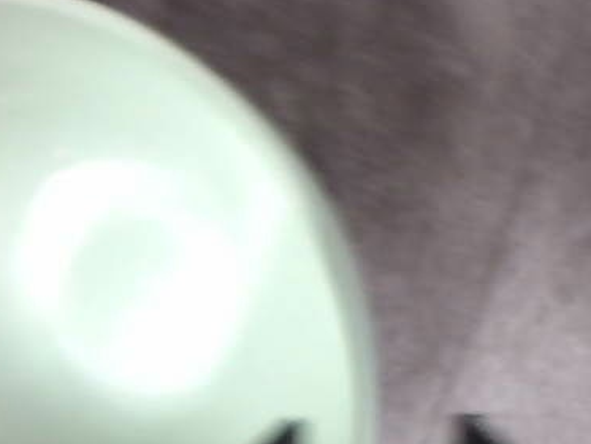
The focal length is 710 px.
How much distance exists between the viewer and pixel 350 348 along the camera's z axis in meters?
0.149

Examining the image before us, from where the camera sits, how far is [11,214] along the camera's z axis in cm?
16.1

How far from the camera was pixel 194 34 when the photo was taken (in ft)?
0.543

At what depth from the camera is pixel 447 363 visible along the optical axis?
15.8 centimetres

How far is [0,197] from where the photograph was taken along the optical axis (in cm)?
15.7

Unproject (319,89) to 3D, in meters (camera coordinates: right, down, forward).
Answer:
(0.005, -0.029, 0.158)

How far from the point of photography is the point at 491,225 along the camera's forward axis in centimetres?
15.1

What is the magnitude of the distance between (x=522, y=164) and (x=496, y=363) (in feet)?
0.146

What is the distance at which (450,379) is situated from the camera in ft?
0.518

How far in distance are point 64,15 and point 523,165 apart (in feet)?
0.295

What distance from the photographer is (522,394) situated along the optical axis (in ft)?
0.503

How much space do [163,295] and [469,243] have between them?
0.238 ft

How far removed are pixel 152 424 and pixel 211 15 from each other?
3.79 inches

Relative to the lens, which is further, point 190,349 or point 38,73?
point 190,349

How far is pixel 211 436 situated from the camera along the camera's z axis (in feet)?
0.555

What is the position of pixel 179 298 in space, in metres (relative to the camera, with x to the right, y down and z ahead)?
(-0.027, 0.018, 0.171)

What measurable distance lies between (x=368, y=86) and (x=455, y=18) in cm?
2.3

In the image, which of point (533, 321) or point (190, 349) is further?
point (190, 349)

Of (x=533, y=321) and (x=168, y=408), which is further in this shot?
(x=168, y=408)

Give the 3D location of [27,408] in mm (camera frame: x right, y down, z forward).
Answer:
(-64, 45, 178)

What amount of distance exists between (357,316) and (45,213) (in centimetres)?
7.2
